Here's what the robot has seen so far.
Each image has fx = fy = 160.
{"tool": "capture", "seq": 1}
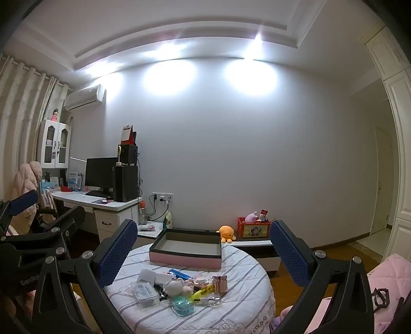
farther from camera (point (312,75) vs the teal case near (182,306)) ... point (312,75)
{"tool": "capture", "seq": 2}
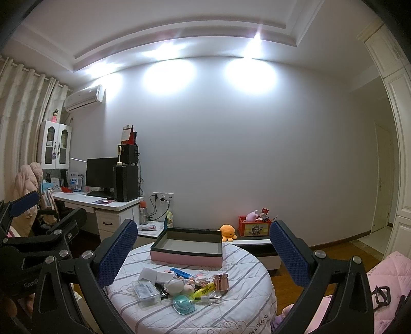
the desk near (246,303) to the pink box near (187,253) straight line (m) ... 0.3
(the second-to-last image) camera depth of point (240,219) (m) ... 1.6
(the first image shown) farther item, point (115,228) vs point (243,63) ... point (243,63)
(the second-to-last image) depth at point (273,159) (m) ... 1.6
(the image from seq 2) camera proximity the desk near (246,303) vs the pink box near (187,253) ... desk
